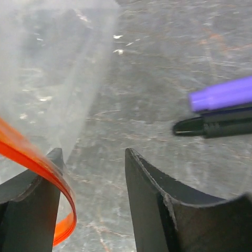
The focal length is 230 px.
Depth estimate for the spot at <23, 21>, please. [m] 0.358 m
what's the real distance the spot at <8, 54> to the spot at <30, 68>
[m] 0.049 m
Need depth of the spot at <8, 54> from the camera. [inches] 13.8 in
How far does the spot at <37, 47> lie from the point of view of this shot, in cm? 34.8 cm
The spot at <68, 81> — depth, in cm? 33.5 cm
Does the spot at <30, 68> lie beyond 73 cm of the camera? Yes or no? no
